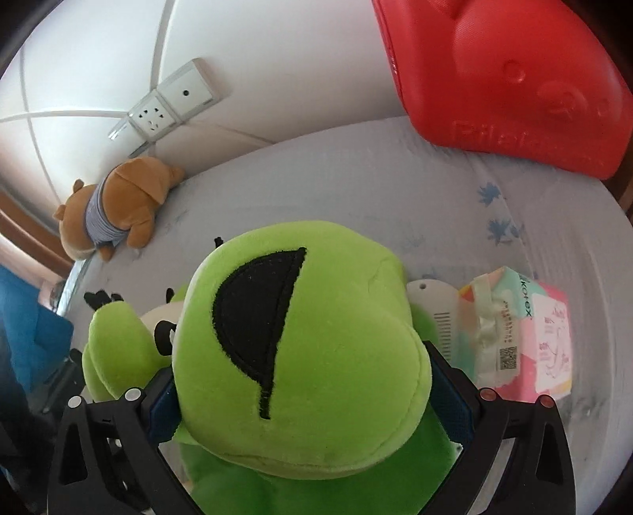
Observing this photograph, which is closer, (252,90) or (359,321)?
(359,321)

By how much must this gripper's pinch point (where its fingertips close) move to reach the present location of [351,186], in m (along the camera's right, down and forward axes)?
(0.040, -0.121, 0.105)

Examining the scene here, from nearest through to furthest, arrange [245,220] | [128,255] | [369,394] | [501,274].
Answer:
[369,394] < [501,274] < [245,220] < [128,255]

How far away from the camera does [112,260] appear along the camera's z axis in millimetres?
386

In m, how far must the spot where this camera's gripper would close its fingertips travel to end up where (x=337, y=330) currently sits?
0.066

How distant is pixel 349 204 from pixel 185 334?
19.2cm

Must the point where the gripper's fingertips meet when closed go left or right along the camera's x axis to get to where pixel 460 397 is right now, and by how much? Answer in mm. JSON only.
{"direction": "right", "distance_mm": 50}

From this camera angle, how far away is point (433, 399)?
81 millimetres

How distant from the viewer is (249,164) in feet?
1.058

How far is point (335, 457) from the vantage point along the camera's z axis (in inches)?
2.25

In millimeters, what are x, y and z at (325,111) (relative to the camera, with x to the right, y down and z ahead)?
(20, -236, 304)

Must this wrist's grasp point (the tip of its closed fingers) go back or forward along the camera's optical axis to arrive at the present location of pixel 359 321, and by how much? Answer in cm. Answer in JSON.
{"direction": "back", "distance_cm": 6.1}

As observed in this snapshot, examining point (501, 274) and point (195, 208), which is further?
point (195, 208)

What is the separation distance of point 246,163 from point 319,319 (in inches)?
12.90

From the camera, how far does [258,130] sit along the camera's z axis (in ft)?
1.122

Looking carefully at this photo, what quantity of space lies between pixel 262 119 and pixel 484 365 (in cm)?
39.7

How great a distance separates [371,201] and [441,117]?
0.109m

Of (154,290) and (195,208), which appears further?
(195,208)

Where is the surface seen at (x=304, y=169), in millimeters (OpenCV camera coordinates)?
(-9, -120, 272)

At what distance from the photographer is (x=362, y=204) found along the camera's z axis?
8.64 inches

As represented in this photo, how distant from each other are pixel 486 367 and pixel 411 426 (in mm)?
48

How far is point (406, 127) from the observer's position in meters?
0.250

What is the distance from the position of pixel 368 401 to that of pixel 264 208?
239 mm

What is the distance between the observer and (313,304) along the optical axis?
0.070 metres

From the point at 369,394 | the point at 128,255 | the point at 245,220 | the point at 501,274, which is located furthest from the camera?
the point at 128,255

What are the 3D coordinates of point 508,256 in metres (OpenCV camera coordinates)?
(0.159, -0.012, 0.149)

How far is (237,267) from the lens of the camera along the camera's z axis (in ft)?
0.253
